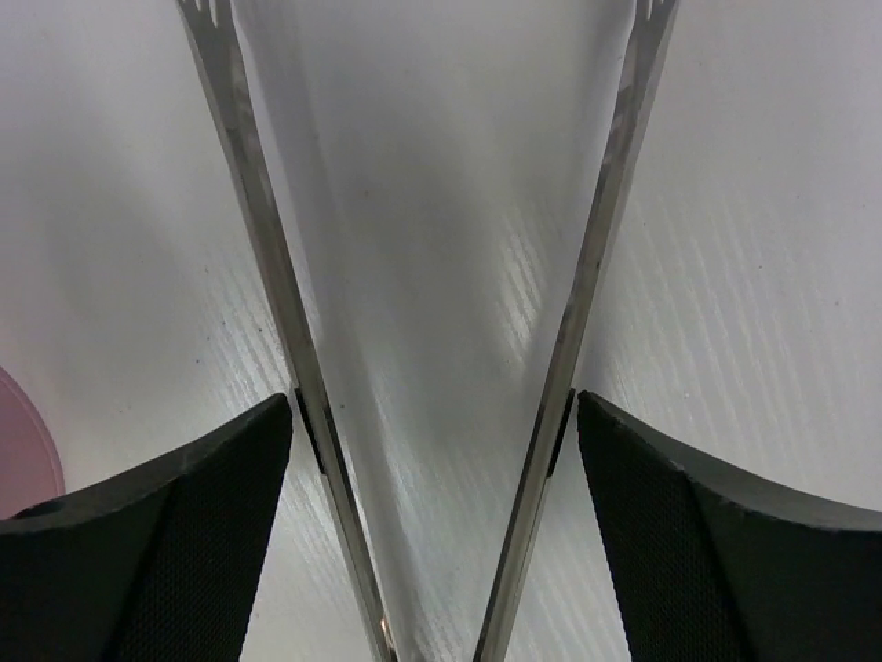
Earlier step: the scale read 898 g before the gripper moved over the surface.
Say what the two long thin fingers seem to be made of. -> They seem to be made of smooth grey metal or plastic.
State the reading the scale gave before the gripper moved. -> 898 g
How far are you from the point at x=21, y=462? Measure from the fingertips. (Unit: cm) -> 11.4 centimeters
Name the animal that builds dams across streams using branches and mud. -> The beaver
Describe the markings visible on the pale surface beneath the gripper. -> It has faint diagonal streaks and a scattering of small dark specks.
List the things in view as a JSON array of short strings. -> ["two thin gripper fingers", "two black gripper parts", "pale surface", "pink rounded object at the left edge"]
